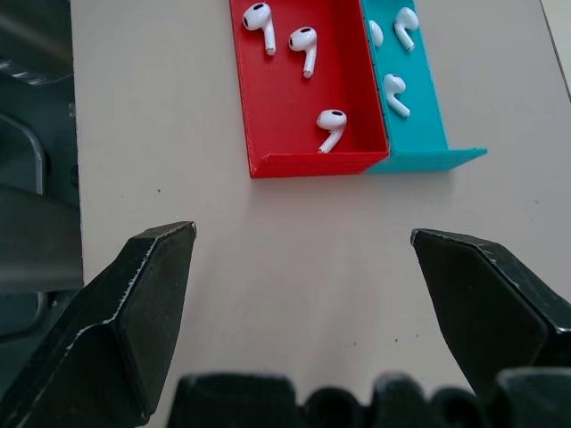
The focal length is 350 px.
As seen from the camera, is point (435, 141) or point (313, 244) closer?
point (313, 244)

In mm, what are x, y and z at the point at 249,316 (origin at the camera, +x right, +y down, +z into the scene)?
(-16, 54, 183)

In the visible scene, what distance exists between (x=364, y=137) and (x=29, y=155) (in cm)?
86.9

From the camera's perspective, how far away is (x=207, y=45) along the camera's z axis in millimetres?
213

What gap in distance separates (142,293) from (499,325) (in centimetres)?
6.8

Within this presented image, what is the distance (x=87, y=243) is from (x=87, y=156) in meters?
0.045

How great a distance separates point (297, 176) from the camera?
211 mm

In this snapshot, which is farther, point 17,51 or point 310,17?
point 17,51

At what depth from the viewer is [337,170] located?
0.686 ft

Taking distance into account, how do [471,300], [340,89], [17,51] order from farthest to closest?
[17,51]
[340,89]
[471,300]

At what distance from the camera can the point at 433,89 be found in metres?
0.256

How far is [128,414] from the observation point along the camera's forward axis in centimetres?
6.4

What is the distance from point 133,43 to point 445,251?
0.655 feet

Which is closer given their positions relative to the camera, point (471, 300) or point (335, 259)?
point (471, 300)

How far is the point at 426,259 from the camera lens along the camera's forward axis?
97mm

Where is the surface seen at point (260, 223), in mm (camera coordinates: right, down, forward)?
(-12, 5, 197)

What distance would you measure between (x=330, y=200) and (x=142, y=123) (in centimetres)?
11.5

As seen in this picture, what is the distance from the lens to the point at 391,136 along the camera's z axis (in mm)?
201

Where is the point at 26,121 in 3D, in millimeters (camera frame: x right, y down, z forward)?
(-612, -222, 838)

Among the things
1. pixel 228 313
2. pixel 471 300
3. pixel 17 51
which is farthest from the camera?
pixel 17 51

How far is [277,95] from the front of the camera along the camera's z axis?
0.216 metres

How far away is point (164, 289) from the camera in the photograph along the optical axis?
3.01 inches

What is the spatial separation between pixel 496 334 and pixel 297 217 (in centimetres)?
14.2
